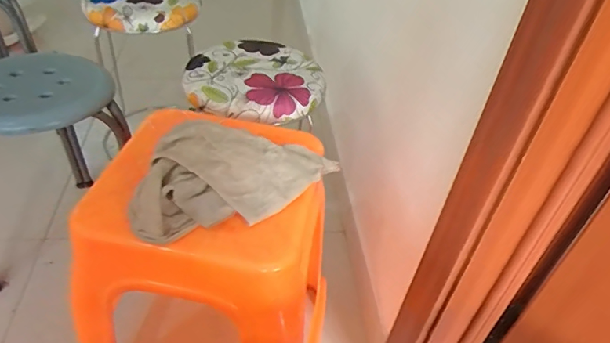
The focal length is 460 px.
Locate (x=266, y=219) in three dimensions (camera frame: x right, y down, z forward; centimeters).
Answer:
(-4.7, 6.0, 56.8)

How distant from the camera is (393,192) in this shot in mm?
868

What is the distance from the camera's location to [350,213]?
3.681 feet

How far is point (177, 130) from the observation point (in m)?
0.590

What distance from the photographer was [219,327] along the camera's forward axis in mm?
948

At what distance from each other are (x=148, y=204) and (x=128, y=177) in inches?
2.65

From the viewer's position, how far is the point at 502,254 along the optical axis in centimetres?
57.7

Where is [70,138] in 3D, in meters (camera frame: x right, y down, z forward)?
(-0.588, -0.083, 1.148)

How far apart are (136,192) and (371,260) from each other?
1.789 ft

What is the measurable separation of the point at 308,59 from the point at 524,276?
1.812ft

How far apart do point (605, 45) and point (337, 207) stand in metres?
0.805

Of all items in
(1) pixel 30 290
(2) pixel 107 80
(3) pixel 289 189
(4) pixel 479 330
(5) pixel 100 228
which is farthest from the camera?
(1) pixel 30 290

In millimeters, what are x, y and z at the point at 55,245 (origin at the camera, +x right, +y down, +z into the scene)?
(-560, 166, 1029)

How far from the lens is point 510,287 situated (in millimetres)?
611

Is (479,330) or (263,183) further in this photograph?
(479,330)

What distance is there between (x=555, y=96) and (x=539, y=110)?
19mm

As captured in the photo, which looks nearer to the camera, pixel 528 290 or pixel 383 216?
pixel 528 290

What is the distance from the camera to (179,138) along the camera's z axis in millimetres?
585

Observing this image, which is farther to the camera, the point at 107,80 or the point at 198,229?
the point at 107,80

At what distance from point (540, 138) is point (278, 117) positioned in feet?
1.463

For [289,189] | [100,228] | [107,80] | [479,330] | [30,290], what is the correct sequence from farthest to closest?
[30,290] > [107,80] > [479,330] > [289,189] > [100,228]

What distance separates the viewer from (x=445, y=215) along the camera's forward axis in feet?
2.025

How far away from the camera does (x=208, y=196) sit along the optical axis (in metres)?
0.554
